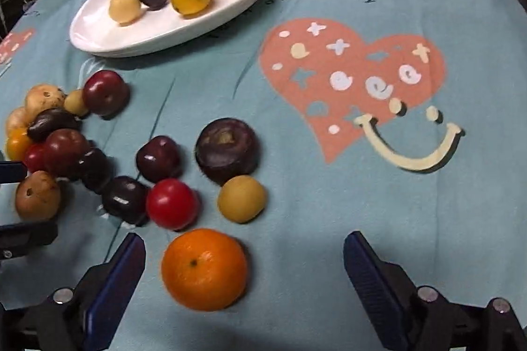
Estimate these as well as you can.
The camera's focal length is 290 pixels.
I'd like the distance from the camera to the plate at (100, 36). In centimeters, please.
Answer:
28.7 centimeters
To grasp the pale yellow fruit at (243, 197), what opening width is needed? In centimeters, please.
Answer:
2.7 centimeters
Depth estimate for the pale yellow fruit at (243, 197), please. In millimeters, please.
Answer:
155 millimeters
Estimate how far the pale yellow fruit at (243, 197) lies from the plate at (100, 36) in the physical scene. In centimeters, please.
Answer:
27.3 centimeters
